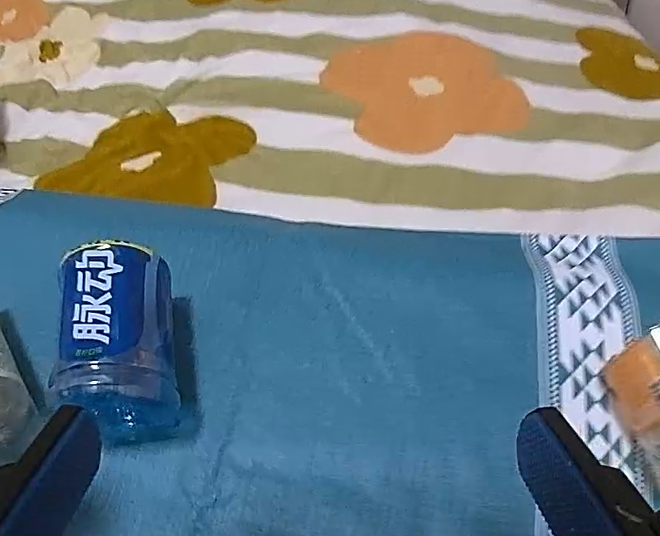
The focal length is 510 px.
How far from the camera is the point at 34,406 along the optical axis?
24.7 cm

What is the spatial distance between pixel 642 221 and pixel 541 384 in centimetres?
35.8

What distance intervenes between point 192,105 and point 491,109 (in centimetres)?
42.0

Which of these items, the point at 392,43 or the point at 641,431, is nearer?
the point at 641,431

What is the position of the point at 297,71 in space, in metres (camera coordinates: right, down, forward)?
(-0.046, -0.288, 0.711)

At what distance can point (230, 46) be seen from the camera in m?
0.753

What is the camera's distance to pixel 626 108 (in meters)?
0.649

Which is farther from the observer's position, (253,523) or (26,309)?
(26,309)

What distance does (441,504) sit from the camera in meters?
0.228

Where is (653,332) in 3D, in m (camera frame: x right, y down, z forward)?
(0.163, 0.032, 0.217)

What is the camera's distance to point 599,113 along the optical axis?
64.8cm

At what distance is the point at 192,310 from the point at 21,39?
0.926 metres

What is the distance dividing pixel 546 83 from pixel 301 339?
63.0cm

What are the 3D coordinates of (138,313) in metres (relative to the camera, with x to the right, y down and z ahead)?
(-0.090, 0.021, 0.228)

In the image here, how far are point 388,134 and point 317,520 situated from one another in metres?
0.513

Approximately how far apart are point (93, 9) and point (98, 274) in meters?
0.894

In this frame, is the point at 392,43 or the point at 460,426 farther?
the point at 392,43

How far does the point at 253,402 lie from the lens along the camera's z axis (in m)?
0.258

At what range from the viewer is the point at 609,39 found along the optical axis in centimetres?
77.7

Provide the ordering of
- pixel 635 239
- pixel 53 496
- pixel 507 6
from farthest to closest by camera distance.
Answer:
1. pixel 507 6
2. pixel 635 239
3. pixel 53 496

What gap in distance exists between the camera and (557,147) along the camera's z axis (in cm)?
61.2

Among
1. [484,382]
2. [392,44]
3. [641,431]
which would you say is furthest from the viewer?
[392,44]

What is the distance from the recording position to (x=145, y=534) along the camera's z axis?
0.715 ft
